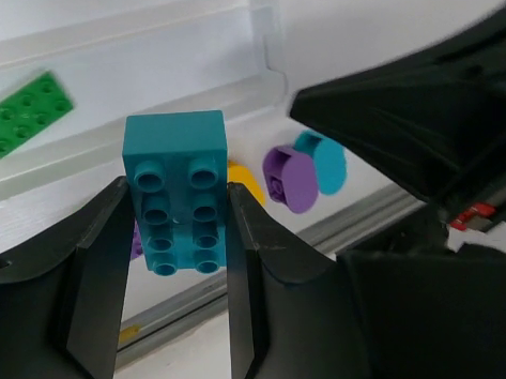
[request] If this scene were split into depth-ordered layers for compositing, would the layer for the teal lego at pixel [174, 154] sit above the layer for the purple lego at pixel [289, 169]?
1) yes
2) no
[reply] 1
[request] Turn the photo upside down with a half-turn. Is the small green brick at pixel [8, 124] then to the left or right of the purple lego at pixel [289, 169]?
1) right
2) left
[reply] 1
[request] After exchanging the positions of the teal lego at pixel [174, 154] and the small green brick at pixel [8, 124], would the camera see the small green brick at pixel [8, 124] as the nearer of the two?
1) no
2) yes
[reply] 2
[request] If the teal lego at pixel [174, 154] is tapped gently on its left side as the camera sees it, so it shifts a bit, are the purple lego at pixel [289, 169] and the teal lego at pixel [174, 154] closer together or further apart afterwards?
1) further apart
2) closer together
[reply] 2
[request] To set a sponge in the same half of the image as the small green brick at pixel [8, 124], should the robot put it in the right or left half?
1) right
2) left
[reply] 2
